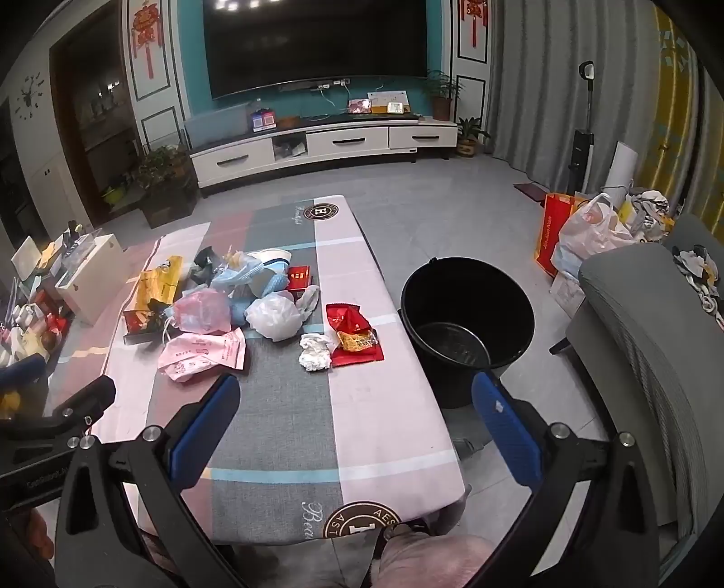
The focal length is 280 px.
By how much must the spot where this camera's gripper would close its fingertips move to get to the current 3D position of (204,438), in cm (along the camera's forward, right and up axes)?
(-5.8, -5.1, -1.0)

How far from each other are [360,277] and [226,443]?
0.330 metres

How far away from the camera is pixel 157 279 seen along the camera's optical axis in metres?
0.400

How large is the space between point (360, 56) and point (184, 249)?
6.469 feet

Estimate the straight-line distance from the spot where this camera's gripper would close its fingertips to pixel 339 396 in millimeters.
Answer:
214

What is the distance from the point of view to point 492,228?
1.348 metres

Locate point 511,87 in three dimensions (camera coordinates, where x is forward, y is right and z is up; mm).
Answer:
(1670, 1343, 1829)

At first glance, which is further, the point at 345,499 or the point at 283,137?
the point at 283,137

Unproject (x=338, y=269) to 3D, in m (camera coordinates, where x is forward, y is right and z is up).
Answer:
(0.487, -0.036, 0.043)

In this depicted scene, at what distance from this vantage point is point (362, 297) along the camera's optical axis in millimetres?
439

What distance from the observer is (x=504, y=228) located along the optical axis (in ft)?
4.427

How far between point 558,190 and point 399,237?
5.062 feet

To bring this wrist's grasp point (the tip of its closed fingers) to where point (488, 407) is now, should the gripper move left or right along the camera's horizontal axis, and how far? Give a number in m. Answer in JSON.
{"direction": "right", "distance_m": 0.046}

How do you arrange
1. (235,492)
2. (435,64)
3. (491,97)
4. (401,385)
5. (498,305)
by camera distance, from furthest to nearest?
(491,97) > (435,64) > (498,305) > (401,385) > (235,492)

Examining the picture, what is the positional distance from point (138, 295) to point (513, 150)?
278.0cm

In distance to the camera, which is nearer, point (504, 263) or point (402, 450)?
point (402, 450)

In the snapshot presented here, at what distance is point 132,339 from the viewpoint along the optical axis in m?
0.328

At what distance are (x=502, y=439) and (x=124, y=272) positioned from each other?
74.6 centimetres

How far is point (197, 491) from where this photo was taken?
22.4cm

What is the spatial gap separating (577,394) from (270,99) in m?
2.468

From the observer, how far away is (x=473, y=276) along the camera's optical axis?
1.588ft

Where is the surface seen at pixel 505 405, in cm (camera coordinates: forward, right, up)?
(7.7, 4.8, -3.6)

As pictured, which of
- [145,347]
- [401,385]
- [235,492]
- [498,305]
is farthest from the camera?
[498,305]

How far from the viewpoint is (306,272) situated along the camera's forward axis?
45.3 cm

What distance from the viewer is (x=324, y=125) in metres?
1.674

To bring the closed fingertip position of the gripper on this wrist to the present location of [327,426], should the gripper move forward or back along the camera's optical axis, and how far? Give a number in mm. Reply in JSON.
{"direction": "forward", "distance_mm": 166}

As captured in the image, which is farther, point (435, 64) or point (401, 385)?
point (435, 64)
